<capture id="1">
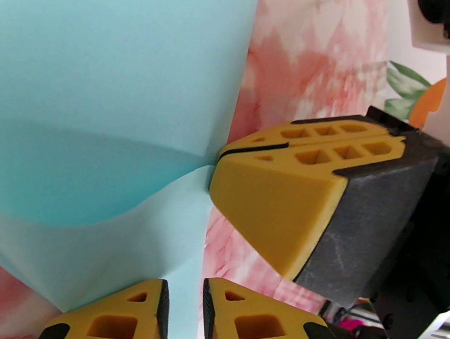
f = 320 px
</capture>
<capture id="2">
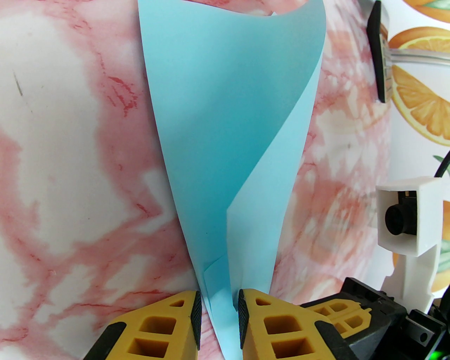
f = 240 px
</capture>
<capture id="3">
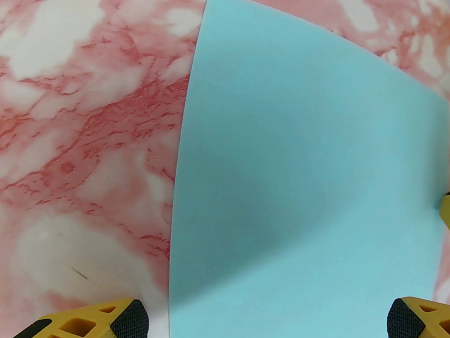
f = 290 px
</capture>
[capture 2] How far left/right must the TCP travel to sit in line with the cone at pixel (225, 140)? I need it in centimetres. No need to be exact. 1 right
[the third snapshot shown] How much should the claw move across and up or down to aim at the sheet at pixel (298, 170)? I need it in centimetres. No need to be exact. 2 right, then 3 up
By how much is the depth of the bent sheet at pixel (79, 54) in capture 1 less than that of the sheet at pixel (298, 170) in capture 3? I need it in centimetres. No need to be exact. 6
